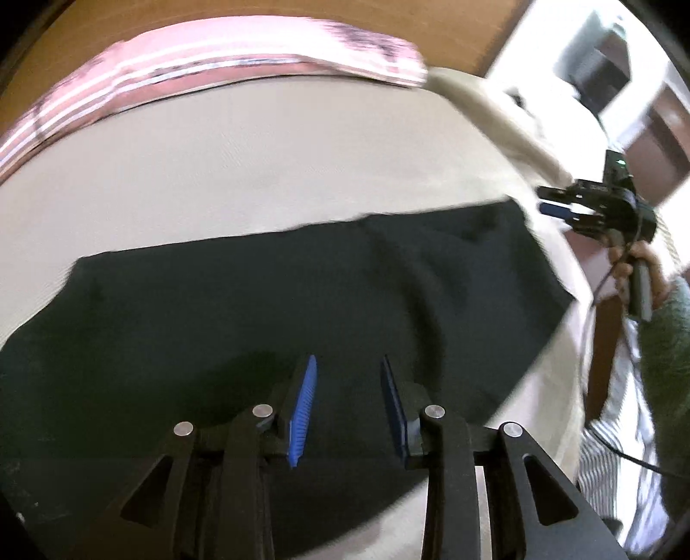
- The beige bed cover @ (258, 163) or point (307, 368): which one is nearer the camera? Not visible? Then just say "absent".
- Point (307, 368)
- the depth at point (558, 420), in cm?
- 22 centimeters
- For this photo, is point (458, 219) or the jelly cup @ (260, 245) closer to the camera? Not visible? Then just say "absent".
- absent
